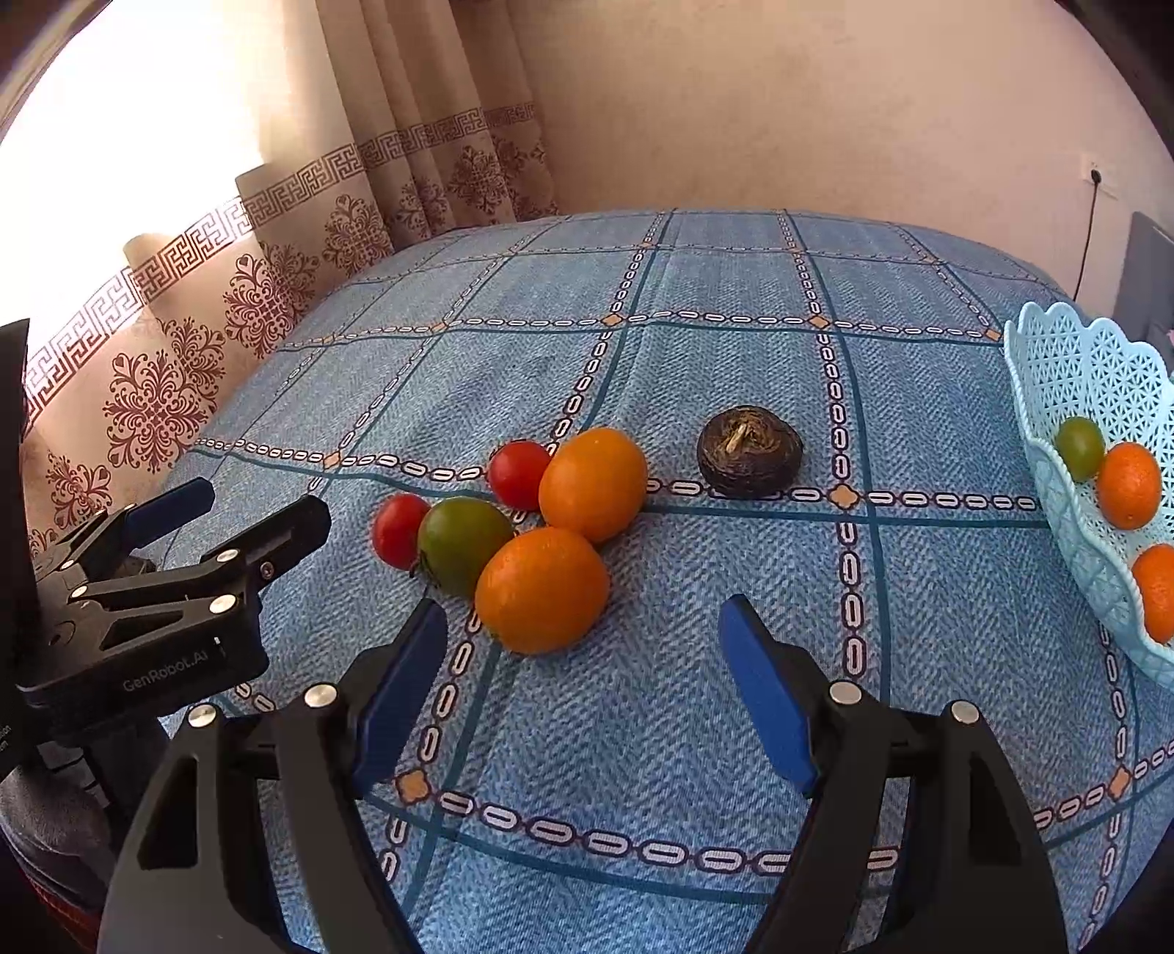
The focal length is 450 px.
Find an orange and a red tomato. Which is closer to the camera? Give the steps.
Orange: pixel (544, 588), depth ≈ 12.6 cm
Red tomato: pixel (397, 521), depth ≈ 15.9 cm
Comparison: 12.6 < 15.9
Closer to the camera: orange
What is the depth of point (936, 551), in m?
0.126
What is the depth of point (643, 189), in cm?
93.7
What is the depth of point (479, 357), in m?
0.262
